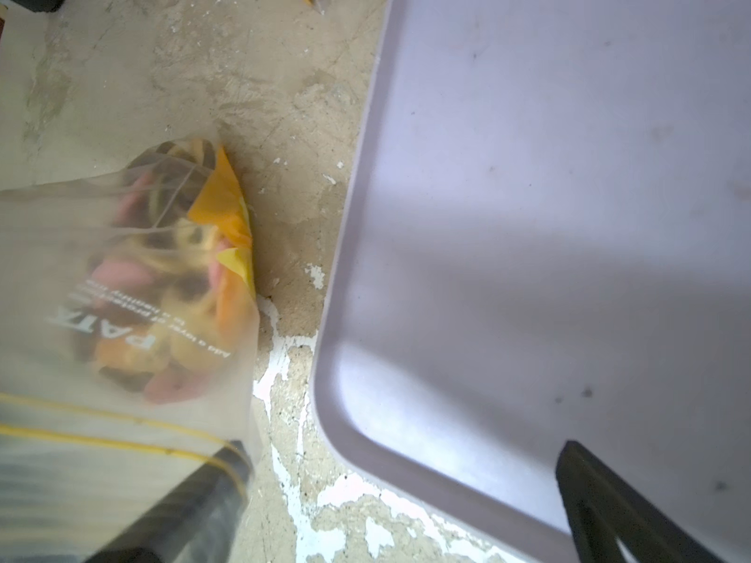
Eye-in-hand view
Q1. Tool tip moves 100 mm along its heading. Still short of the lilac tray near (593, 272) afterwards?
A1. no

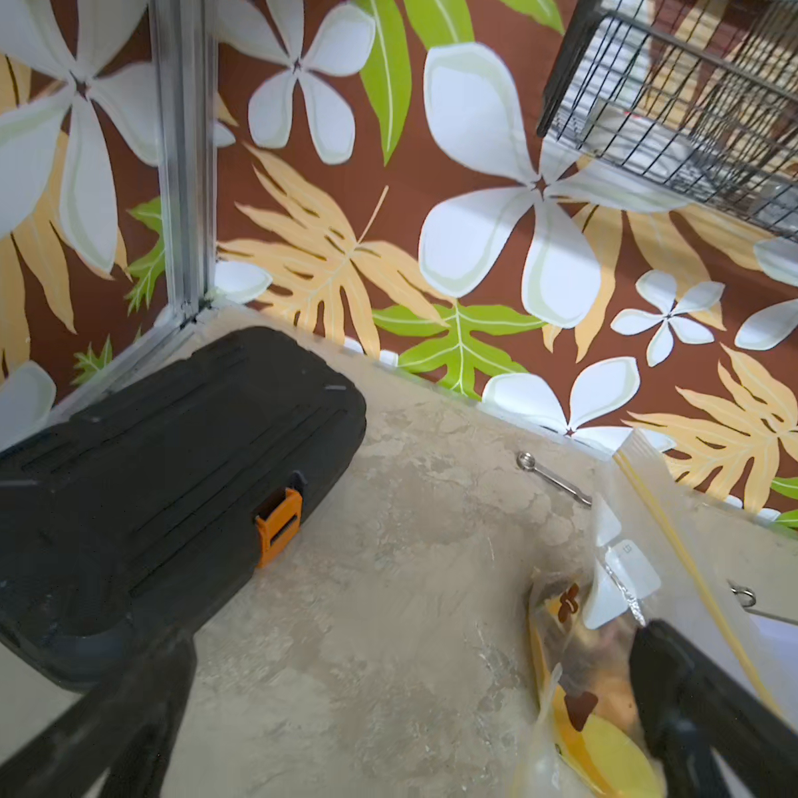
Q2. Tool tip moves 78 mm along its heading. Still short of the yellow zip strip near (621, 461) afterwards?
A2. yes

